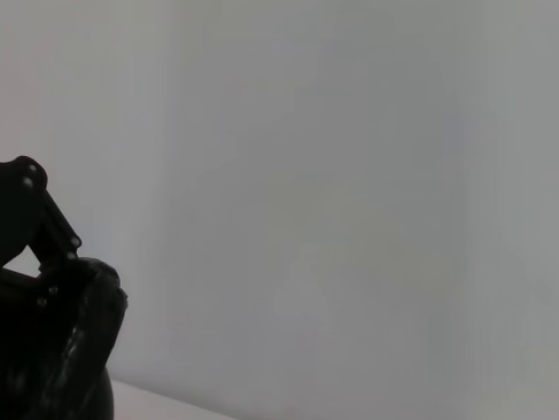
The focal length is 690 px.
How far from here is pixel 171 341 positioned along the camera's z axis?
604 mm

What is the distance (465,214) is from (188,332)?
266 millimetres

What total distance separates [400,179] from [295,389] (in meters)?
0.19

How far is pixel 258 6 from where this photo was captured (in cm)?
51.4

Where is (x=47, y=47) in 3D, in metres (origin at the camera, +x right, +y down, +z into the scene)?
(-0.212, -0.149, 0.655)

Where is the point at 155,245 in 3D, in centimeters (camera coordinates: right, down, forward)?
(-10.7, 3.0, 60.4)

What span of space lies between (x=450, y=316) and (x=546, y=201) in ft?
0.32

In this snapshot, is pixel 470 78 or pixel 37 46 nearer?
pixel 470 78

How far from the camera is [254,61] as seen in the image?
52.2 centimetres

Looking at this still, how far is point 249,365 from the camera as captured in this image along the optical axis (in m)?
0.56

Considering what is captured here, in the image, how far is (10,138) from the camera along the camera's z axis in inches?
27.67

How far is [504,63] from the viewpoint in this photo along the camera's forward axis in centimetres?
41.9

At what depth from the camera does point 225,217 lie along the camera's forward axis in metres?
0.56

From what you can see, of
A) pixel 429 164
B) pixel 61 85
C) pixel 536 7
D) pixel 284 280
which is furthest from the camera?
pixel 61 85

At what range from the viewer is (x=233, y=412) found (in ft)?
1.87

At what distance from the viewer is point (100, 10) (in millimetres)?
610

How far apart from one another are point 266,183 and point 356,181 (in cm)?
7.7

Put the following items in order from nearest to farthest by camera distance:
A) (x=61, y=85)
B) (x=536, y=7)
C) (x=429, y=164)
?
1. (x=536, y=7)
2. (x=429, y=164)
3. (x=61, y=85)

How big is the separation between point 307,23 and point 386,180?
12.5 centimetres

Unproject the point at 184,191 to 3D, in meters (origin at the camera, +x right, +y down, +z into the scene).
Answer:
(-0.079, -0.016, 0.577)

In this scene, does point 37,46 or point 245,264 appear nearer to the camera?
point 245,264

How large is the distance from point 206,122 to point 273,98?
6.8 cm

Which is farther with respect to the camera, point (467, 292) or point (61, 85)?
point (61, 85)
